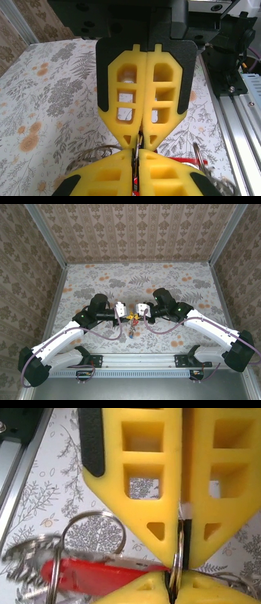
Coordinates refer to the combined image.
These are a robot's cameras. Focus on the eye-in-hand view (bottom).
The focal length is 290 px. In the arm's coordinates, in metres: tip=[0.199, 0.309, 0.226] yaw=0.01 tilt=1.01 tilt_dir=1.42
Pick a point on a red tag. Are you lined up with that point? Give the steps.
Red tag: at (103, 572)
Going straight down, the gripper lands at: (171, 586)
Offset right in the image ≈ -0.022 m
Offset up in the image ≈ 0.007 m
Image right, in the arm's axes = (cos(yaw), sin(yaw)) = (cos(0.01), sin(0.01)) = (1.000, 0.010)
Image up, in the arm's axes = (-sin(yaw), cos(yaw)) = (-0.010, 1.000)
Move = offset right × image right + offset up × image up = -0.022 × (1.000, 0.010) + 0.007 × (-0.010, 1.000) = (-0.022, 0.007) m
Target = tip + move = (0.199, 0.309) + (-0.022, 0.007) = (0.177, 0.316) m
Distance to move = √((-0.022)² + 0.007²) = 0.023 m
Lined up (within 0.02 m)? 0.023 ≥ 0.02, so no
